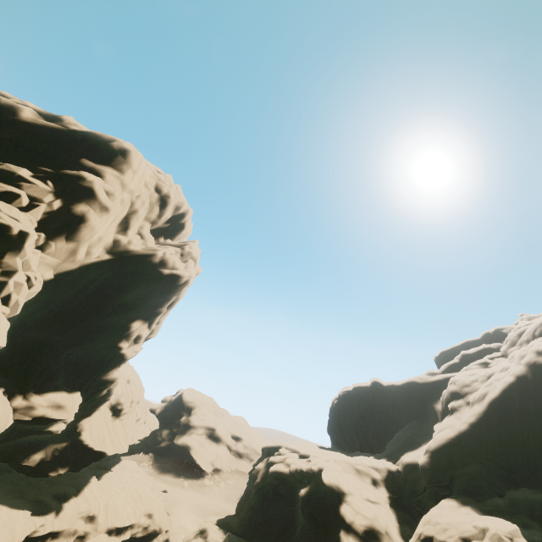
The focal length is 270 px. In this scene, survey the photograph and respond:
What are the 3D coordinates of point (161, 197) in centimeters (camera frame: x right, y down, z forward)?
(-1343, -897, 3319)

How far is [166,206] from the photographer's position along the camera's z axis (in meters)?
33.9

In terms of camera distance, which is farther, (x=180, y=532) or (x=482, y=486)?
(x=180, y=532)

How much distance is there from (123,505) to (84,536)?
18.1 ft

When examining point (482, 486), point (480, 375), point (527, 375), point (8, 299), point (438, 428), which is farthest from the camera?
point (480, 375)

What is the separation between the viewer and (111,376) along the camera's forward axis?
35.6 metres

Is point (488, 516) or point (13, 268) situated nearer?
point (13, 268)

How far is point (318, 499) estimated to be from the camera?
1041 inches

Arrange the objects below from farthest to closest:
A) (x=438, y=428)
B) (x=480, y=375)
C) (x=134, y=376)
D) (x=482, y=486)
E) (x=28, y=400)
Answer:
(x=134, y=376), (x=480, y=375), (x=438, y=428), (x=28, y=400), (x=482, y=486)

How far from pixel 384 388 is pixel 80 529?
4663 centimetres

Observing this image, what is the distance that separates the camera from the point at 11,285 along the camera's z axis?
17172 mm

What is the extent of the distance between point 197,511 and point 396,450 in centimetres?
4772

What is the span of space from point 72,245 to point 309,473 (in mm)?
33348

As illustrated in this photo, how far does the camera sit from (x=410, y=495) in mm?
28328

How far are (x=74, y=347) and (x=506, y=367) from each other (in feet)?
167

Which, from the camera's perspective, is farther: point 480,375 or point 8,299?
point 480,375

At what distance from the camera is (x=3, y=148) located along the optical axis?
1986 cm

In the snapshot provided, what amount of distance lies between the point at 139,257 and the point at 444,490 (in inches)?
1507

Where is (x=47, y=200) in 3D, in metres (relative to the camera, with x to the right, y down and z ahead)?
(-16.42, -5.18, 19.86)

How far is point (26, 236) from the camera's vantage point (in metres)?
15.2

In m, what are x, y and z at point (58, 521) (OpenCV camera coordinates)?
(-23.04, 27.18, 29.44)

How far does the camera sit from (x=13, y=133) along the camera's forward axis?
2070 centimetres

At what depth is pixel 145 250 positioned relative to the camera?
102ft
